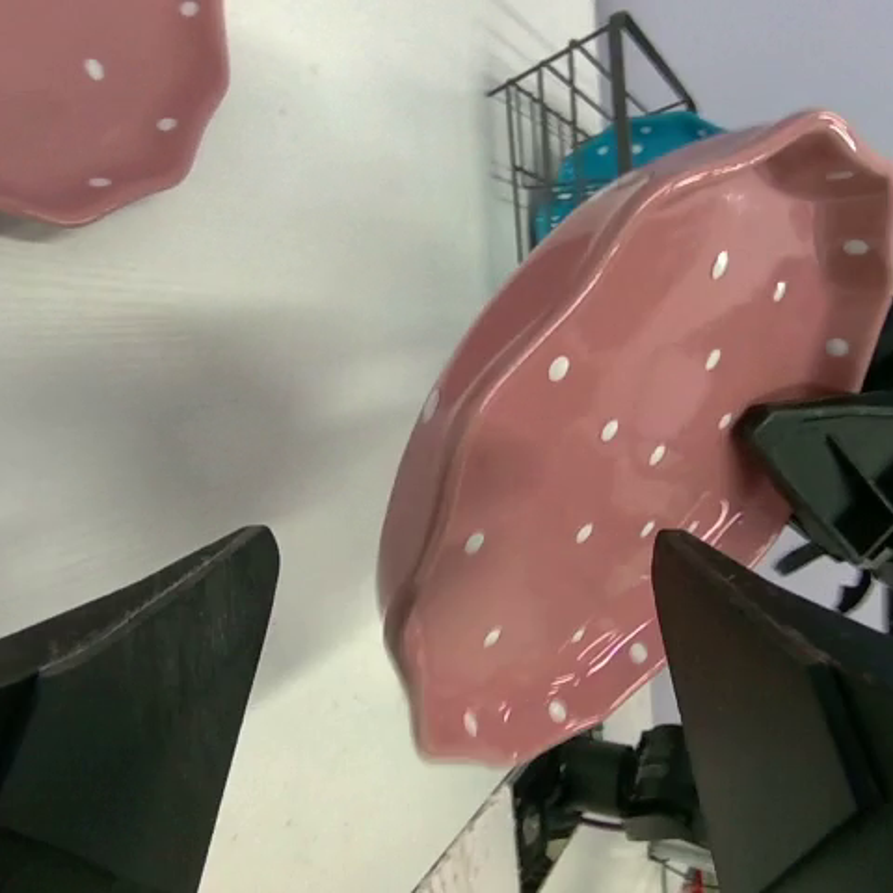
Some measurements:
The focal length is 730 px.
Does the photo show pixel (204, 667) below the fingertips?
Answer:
yes
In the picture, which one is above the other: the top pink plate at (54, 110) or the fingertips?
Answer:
the top pink plate at (54, 110)
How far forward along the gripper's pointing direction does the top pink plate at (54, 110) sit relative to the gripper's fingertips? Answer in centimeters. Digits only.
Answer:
16.1
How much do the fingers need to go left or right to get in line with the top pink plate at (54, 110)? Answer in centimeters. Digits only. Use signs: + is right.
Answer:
-14.2
